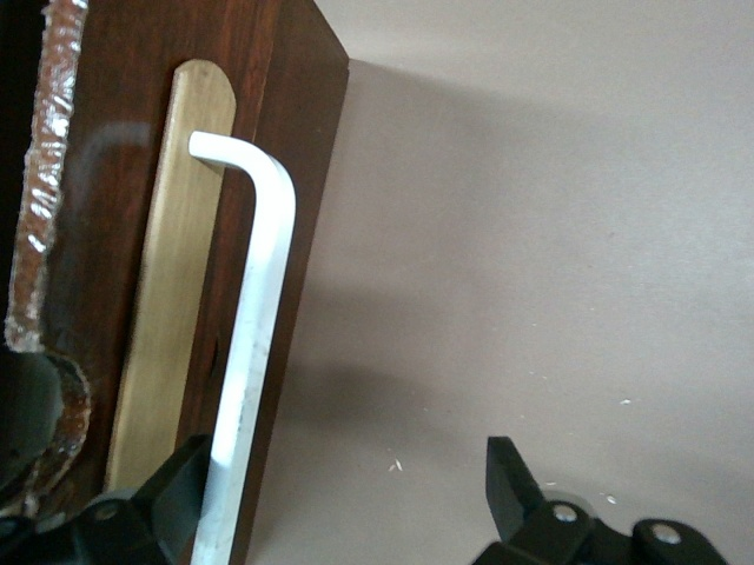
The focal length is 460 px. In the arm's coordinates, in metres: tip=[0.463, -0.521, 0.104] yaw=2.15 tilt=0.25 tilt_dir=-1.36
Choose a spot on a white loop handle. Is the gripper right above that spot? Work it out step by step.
White loop handle: at (243, 352)
Spot straight below the gripper: (408, 390)
Gap right in the picture ≈ -0.017 m
Gap up in the picture ≈ 0.045 m
Picture right, in the arm's axes = (cos(yaw), sin(yaw)) = (cos(2.15), sin(2.15)) = (-0.547, 0.837)
Picture up, in the arm's axes = (-sin(yaw), cos(yaw)) = (-0.837, -0.547)
Move = gap right × picture right + gap up × picture up = -0.017 × (-0.547, 0.837) + 0.045 × (-0.837, -0.547) = (-0.028, -0.039) m
Target = tip + move = (0.463, -0.521) + (-0.028, -0.039) = (0.435, -0.560) m
Distance to move = √((-0.028)² + (-0.039)²) = 0.048 m
Lined up (within 0.02 m)? 0.048 ≥ 0.02, so no
